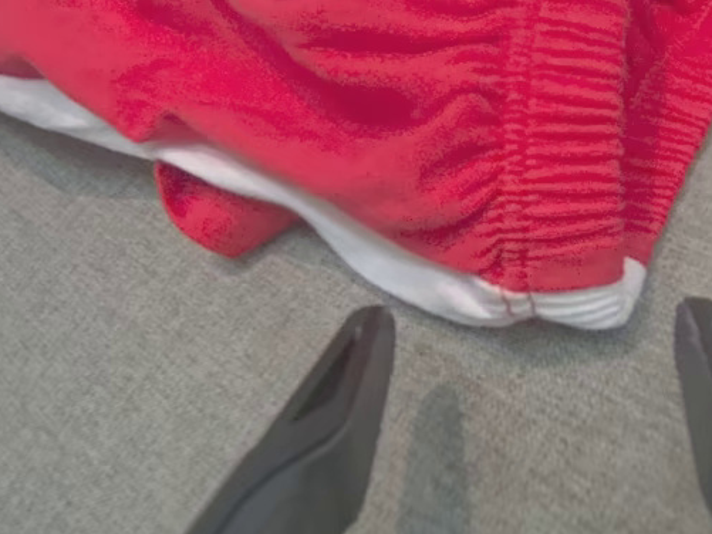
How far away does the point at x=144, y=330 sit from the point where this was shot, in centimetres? 17.1 centimetres
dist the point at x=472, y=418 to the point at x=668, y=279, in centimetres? 4.4 centimetres
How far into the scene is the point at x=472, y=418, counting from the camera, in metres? 0.124 metres
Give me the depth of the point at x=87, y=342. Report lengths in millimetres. 178 millimetres
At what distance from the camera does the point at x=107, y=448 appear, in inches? 6.2 inches
